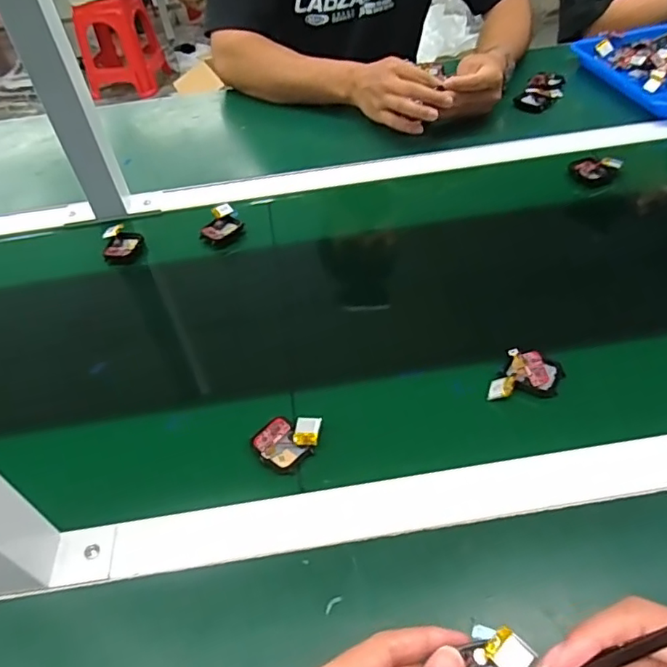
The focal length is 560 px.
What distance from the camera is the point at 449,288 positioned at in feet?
5.142

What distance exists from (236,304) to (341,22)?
0.513 m

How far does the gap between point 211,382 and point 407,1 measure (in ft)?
2.397

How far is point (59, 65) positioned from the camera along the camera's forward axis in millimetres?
550

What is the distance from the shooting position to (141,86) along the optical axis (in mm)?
2601

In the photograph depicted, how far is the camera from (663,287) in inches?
65.73

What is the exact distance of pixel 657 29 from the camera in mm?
852

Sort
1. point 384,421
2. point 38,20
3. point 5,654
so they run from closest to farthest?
point 5,654 < point 384,421 < point 38,20

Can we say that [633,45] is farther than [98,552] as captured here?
Yes

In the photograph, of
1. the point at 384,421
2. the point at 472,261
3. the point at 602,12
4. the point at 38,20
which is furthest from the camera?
the point at 472,261

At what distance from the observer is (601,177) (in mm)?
648

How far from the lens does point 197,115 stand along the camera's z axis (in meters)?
0.853

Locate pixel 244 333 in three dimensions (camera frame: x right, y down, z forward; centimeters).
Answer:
(-16.6, 0.1, 103.6)

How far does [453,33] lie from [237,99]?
159.6cm

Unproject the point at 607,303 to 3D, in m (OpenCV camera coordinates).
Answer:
(0.841, -0.092, 1.702)

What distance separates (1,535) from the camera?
336mm

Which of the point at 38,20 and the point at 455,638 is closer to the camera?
the point at 455,638

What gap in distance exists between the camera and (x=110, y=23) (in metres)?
2.464

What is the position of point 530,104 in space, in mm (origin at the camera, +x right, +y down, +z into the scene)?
(271, -314, 763)

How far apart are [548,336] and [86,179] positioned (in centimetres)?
148.6

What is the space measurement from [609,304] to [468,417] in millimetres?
1454

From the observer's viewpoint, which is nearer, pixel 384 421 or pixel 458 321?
pixel 384 421

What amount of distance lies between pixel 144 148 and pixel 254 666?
0.691 metres
